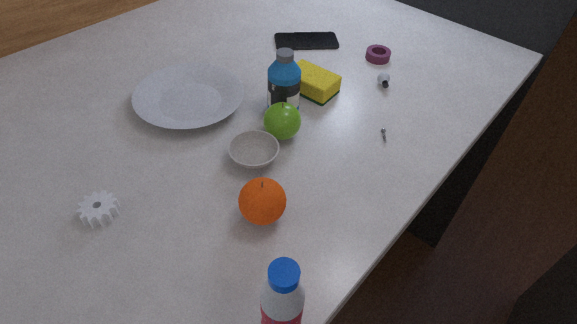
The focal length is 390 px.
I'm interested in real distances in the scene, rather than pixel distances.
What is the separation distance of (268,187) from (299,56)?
441mm

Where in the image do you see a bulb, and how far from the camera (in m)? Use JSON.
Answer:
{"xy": [384, 79], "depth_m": 0.785}

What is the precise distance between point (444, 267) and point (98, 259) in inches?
51.52

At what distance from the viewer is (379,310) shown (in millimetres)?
1352

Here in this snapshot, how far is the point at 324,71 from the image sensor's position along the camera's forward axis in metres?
0.765

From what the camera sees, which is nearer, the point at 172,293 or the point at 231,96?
the point at 172,293

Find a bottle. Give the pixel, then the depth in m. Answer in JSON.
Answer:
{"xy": [284, 79], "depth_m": 0.659}

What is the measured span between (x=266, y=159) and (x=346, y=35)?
1.520 ft

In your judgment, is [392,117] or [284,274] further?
[392,117]

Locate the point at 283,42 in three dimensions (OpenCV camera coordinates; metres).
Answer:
(-0.011, -0.274, 0.890)

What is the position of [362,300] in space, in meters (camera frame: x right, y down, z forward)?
(0.263, 0.490, 1.373)

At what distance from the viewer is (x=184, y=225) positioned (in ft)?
1.806

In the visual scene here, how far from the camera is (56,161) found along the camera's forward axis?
2.052 ft

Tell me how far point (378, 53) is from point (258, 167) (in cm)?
45.2

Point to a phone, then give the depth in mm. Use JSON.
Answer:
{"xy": [306, 40], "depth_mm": 900}

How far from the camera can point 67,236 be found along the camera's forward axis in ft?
1.741

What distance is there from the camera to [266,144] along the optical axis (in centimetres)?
65.4

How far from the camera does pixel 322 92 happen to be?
0.722 m

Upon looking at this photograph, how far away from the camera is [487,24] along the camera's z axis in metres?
0.959

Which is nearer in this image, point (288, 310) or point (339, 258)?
point (288, 310)
